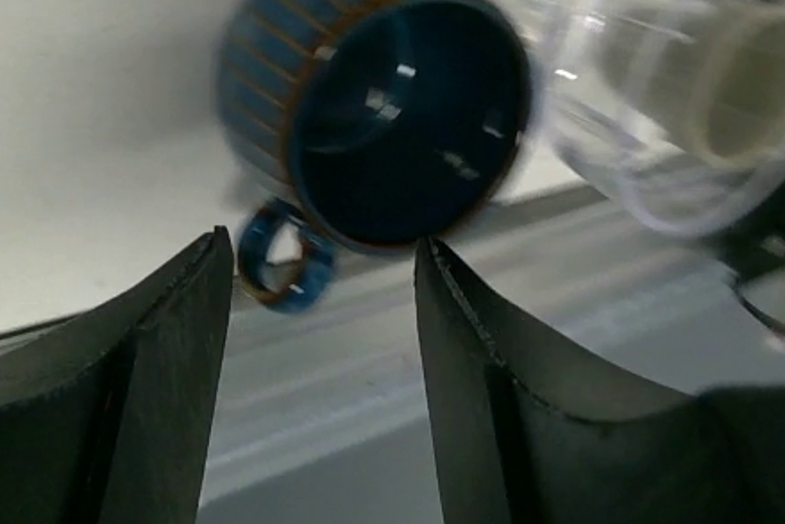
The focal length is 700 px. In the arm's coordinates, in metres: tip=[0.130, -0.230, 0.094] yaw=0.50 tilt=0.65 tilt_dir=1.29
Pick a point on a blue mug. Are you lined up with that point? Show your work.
Blue mug: pixel (374, 81)
Going straight down, the gripper lands at: (259, 180)
Offset right in the image ≈ 0.054 m
Offset up in the image ≈ 0.008 m
Image right, in the arm's axes = (cos(yaw), sin(yaw)) = (cos(0.50), sin(0.50)) = (0.878, 0.479)
Image up, in the arm's axes = (-sin(yaw), cos(yaw)) = (-0.479, 0.878)
Move = offset right · image right + offset up · image up = 0.054 · (0.878, 0.479) + 0.008 · (-0.479, 0.878) = (0.044, 0.033) m
Target = tip + move = (0.130, -0.230) + (0.044, 0.033) = (0.174, -0.197) m
Distance to move = √(0.044² + 0.033²) = 0.055 m
Lined up (within 0.02 m)? 0.055 ≥ 0.02, so no
